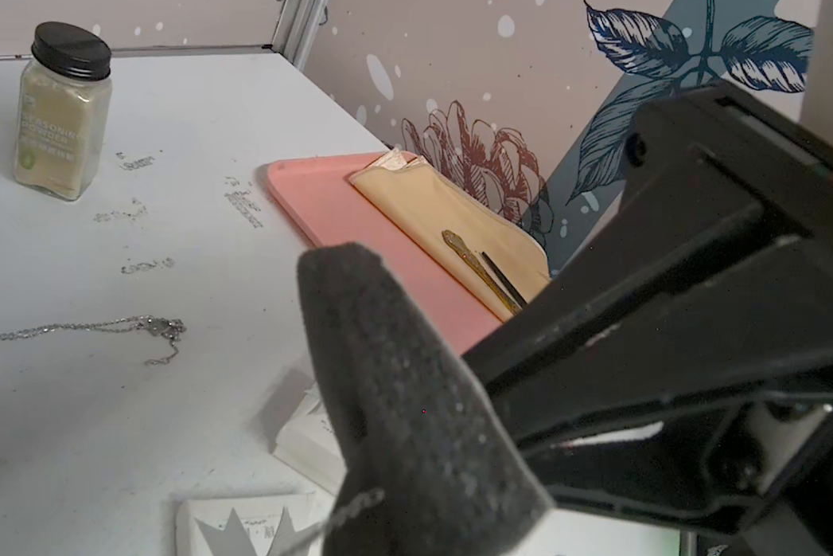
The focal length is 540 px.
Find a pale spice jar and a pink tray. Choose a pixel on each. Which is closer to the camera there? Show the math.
Pale spice jar: at (64, 82), depth ~ 34.4 cm
Pink tray: at (313, 191), depth ~ 56.1 cm
Comparison: 34.4 < 56.1
Closer: pale spice jar
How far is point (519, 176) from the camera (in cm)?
74.3
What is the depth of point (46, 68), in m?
0.340
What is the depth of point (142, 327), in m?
0.357
